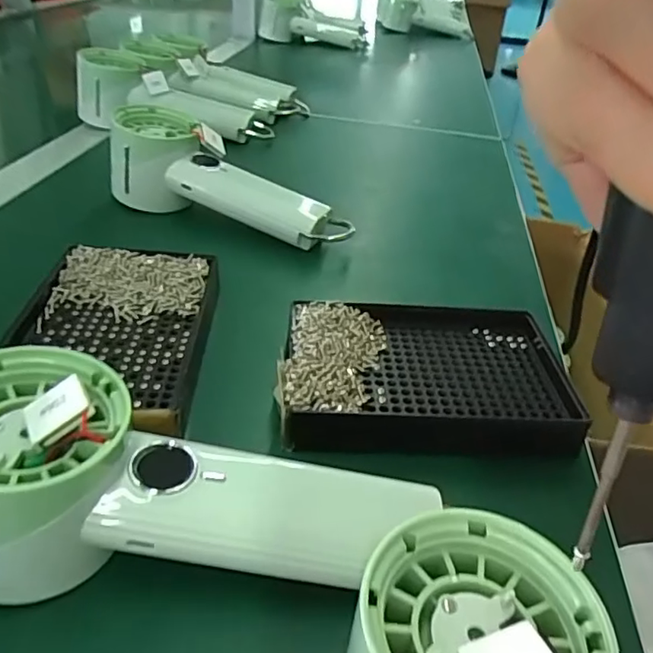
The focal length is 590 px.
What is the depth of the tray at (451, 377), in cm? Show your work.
Opposite edges: (274, 392), (580, 399)
Real span ≈ 15.6 cm
Span in the image = sqrt((580 - 274)^2 + (399 - 392)^2) = 306 px
Depth = focal length * real span / span in the image = 590 * 15.6 / 306 = 30.1 cm
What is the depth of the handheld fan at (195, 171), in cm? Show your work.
Opposite edges: (111, 168), (354, 227)
Real span ≈ 18.8 cm
Span in the image = sqrt((354 - 111)^2 + (227 - 168)^2) = 250 px
Depth = focal length * real span / span in the image = 590 * 18.8 / 250 = 44.4 cm
